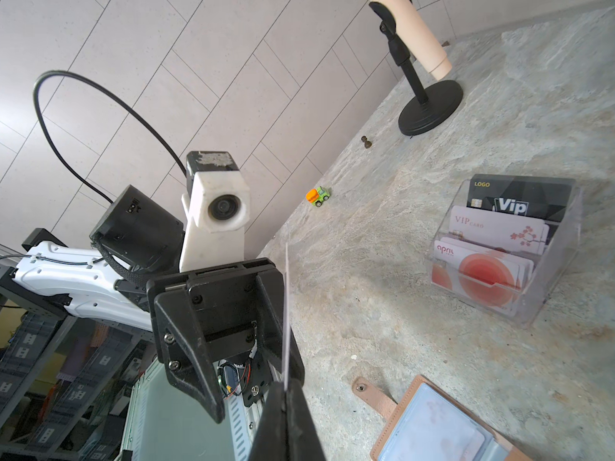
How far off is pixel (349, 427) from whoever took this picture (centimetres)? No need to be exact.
about 33 cm
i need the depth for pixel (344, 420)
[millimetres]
about 338 mm
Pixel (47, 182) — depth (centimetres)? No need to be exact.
about 55 cm
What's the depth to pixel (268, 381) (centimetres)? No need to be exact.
about 45 cm
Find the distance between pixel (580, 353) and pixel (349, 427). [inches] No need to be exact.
about 10 in
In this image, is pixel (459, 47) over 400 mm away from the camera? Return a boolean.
true
